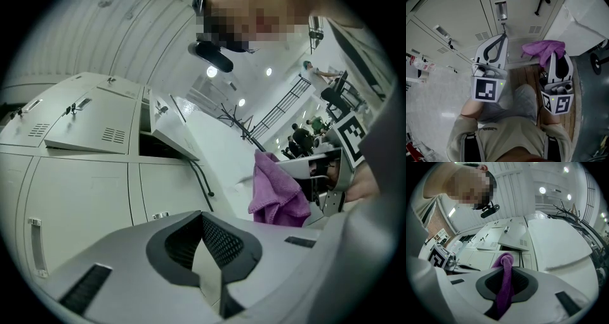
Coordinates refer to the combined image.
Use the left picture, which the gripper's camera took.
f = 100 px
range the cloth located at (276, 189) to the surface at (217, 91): 196.9 in
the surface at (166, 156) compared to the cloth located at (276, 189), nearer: the cloth located at (276, 189)
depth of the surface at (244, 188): 13.3 in
